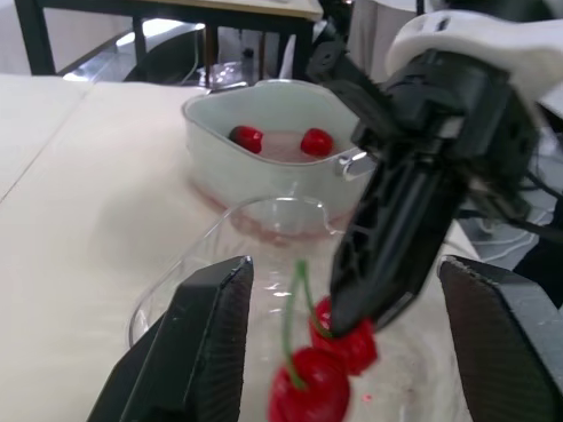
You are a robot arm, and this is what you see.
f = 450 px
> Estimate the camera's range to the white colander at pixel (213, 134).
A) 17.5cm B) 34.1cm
B
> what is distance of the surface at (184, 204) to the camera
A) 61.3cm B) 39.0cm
B
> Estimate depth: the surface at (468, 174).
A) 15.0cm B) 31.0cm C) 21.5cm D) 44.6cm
A
